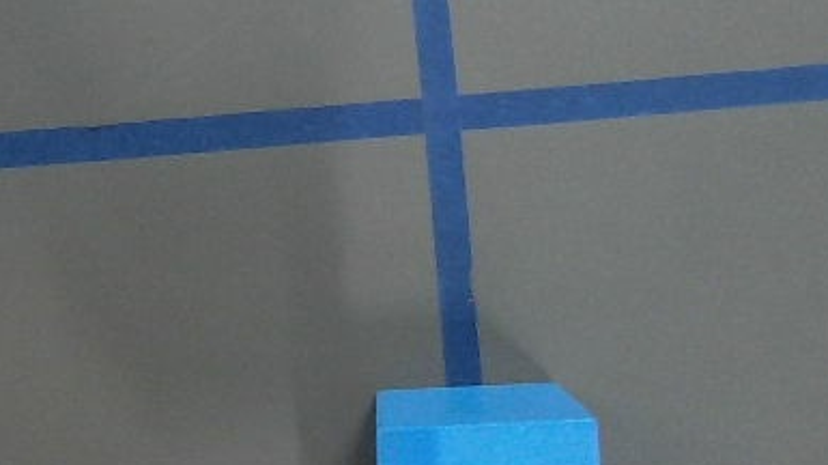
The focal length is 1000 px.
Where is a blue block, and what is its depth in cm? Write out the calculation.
Position in the image: (527, 431)
Edges: (376, 422), (598, 446)
Size in pixels = √((598 - 376)² + (446 - 422)²) = 223 px
True size ≈ 4.9 cm
Depth = focal length × true size / size in pixels = 1000 × 4.9 / 223 = 22.0 cm
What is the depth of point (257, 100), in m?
0.275
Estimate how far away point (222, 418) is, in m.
0.267
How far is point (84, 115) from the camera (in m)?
0.274
